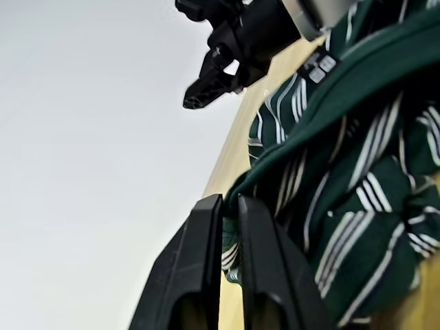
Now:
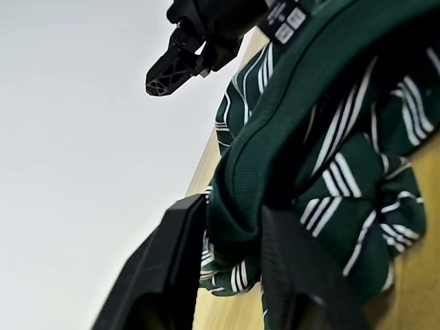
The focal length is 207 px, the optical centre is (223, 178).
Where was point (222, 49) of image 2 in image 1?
[254, 69]
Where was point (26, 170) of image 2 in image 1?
[53, 173]
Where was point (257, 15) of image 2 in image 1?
[289, 40]
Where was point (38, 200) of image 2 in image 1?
[64, 201]
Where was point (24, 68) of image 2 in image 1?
[52, 77]
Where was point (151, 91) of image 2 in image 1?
[187, 106]
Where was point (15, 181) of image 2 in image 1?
[43, 184]
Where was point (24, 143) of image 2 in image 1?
[52, 148]
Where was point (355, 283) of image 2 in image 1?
[384, 280]
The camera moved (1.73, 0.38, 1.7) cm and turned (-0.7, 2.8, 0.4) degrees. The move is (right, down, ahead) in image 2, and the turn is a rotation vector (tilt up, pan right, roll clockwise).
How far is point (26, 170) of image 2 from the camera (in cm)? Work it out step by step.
In image 1: (53, 173)
Lens distortion: small
Without the rotation = (53, 173) rotated by (0.7, -2.8, -0.4) degrees = (35, 171)
Parallax in x = 35 - 26 = 9 px, too small to triangulate
Estimated depth ≈ 63.7 cm
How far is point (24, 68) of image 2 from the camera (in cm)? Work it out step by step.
In image 1: (52, 77)
Lens distortion: small
Without the rotation = (52, 77) rotated by (0.7, -2.8, -0.4) degrees = (32, 71)
Parallax in x = 32 - 24 = 8 px, too small to triangulate
Estimated depth ≈ 65.7 cm
